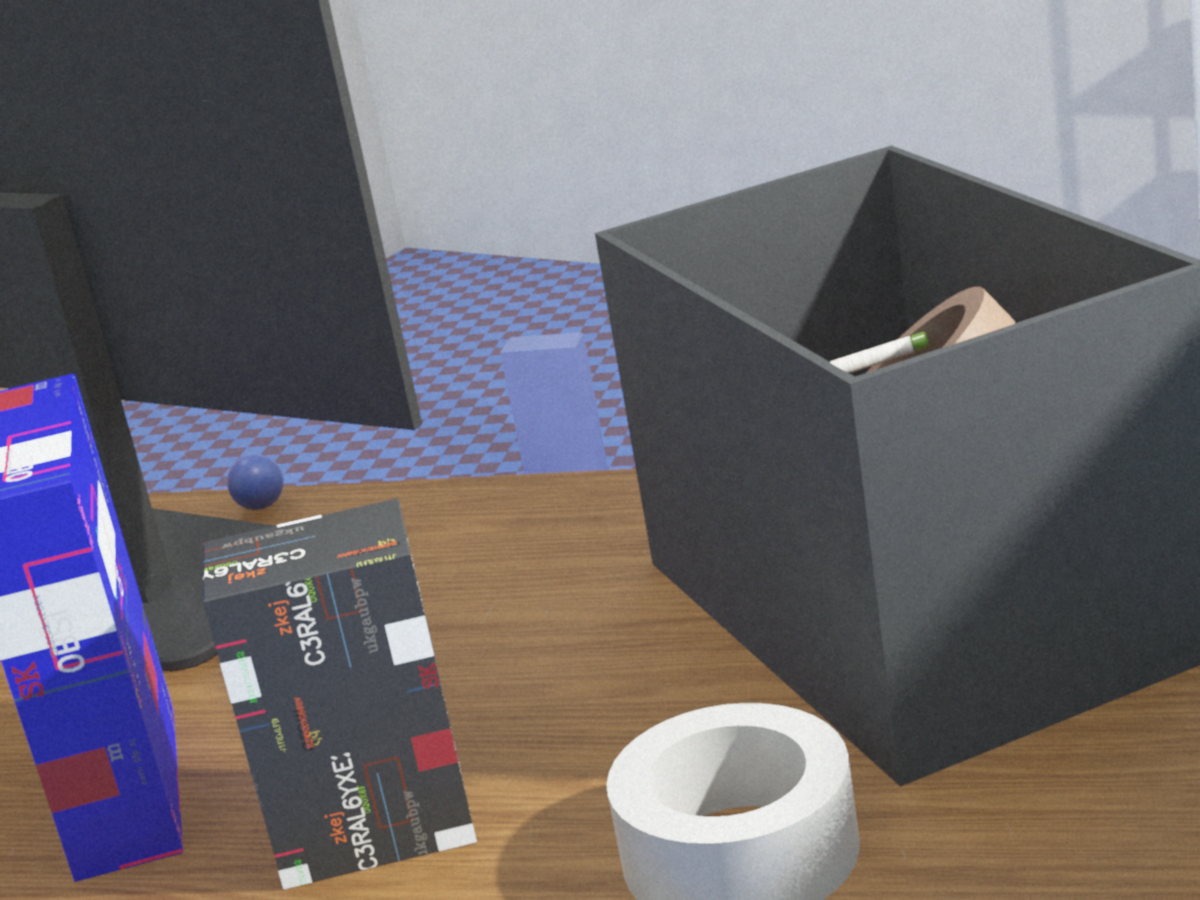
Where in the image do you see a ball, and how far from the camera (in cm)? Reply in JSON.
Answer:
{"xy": [255, 481], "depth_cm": 141.6}

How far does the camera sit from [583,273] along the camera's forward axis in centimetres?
447.7

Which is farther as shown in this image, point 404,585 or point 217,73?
point 217,73

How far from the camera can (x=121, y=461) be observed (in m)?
1.280

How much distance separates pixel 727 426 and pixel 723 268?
0.167 metres

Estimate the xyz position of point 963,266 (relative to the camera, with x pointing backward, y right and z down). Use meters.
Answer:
(-1.188, 0.213, -0.108)

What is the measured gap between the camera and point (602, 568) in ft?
4.172

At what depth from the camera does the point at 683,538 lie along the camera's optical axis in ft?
3.924

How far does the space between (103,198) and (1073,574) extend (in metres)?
0.605

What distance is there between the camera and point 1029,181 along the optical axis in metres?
3.800

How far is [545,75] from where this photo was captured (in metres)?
4.379

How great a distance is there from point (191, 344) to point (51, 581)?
0.268 metres

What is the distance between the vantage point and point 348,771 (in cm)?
99.4

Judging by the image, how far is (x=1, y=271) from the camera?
48.86 inches

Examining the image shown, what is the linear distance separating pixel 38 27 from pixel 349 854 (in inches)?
20.22

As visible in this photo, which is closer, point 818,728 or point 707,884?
point 707,884

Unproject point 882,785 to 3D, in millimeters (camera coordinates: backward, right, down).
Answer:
(-1011, 141, 168)
